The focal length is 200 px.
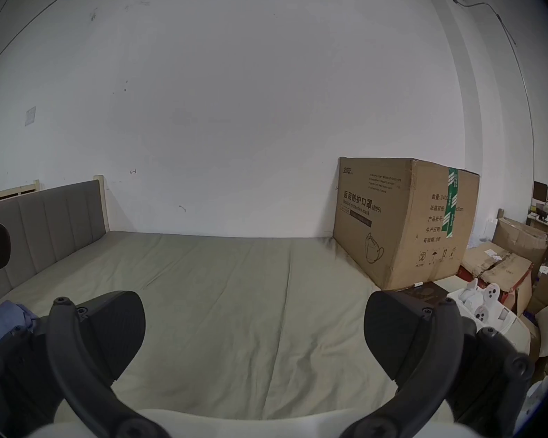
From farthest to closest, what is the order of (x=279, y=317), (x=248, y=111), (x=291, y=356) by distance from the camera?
(x=248, y=111) > (x=279, y=317) > (x=291, y=356)

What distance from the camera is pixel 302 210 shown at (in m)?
1.168

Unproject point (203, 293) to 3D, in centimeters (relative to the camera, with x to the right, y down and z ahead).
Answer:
(-23.3, 25.8, 61.4)

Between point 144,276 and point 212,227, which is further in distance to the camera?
point 212,227

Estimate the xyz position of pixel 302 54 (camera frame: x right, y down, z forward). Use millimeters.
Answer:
(195, -950, 882)

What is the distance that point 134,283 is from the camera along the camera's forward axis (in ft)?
1.938

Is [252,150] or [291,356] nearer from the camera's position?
[291,356]

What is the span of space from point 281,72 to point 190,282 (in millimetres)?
1149

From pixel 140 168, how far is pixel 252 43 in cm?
100.7

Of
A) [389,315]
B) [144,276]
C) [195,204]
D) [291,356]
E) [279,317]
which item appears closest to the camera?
[389,315]

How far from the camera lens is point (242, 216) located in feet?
3.714

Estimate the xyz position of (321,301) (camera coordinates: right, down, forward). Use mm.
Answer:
(162, 277, 626)

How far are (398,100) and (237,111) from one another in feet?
3.561

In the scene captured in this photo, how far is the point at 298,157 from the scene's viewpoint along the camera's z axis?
107.6 centimetres

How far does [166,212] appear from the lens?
3.508 ft

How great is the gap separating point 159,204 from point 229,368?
3.289 feet

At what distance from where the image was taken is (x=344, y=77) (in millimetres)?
948

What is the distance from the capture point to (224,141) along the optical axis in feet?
3.278

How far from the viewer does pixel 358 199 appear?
92.0 centimetres

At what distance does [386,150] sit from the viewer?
112.0 cm

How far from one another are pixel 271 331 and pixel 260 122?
97.3cm

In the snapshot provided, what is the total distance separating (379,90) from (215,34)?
108.6 cm
